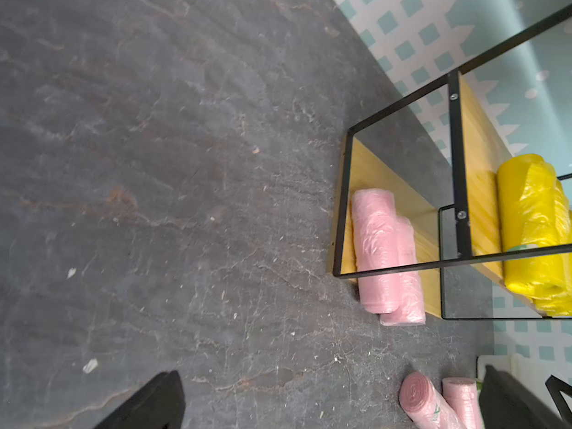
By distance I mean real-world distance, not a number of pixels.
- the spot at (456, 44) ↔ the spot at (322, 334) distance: 52.8 centimetres
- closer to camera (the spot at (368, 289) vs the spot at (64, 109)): the spot at (64, 109)
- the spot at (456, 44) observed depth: 52.6 centimetres
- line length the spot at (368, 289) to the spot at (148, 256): 24.0 centimetres
